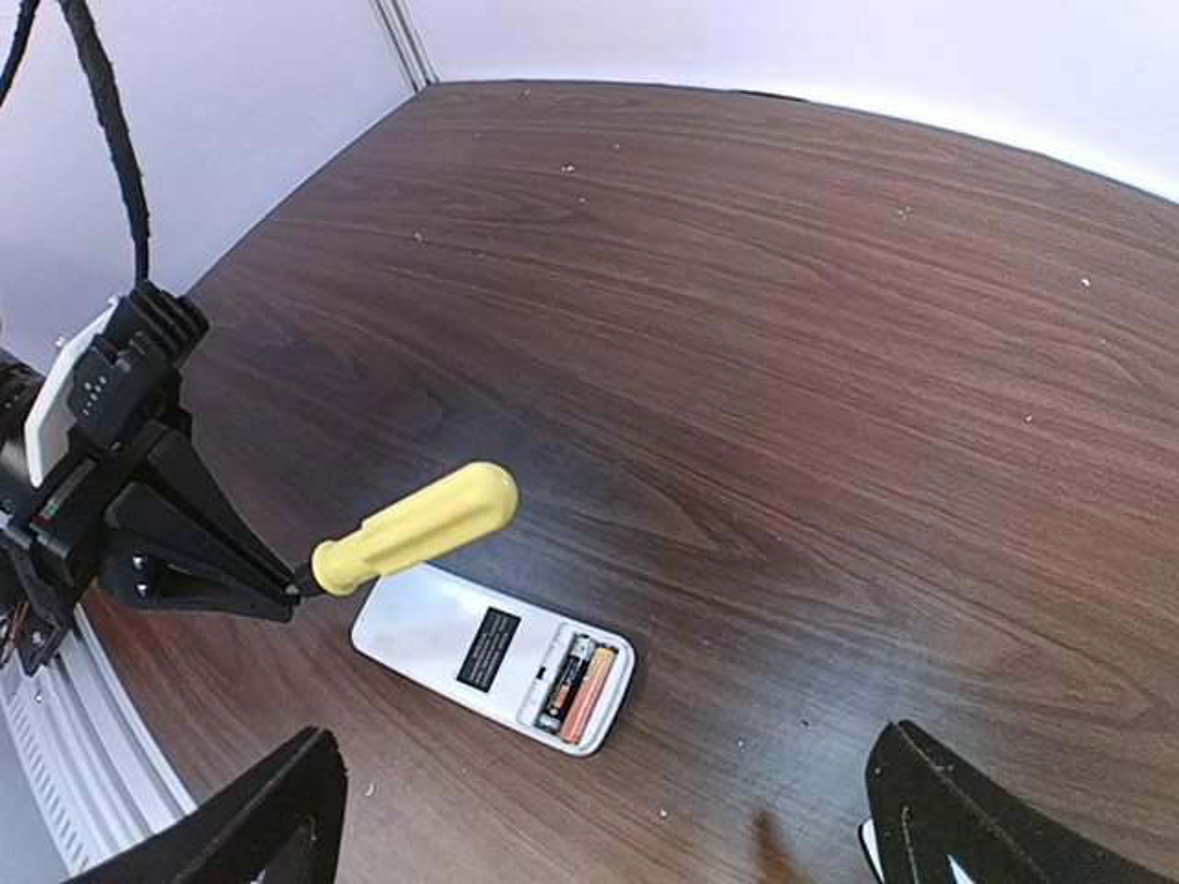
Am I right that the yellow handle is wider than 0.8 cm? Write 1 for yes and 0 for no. 1
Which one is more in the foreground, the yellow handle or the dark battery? The yellow handle is closest.
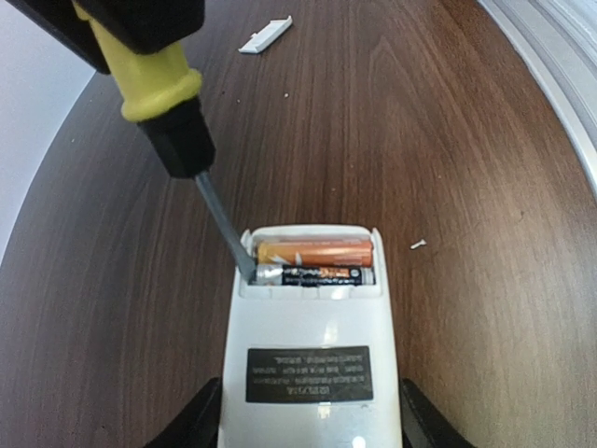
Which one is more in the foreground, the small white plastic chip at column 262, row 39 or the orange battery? The orange battery is closest.
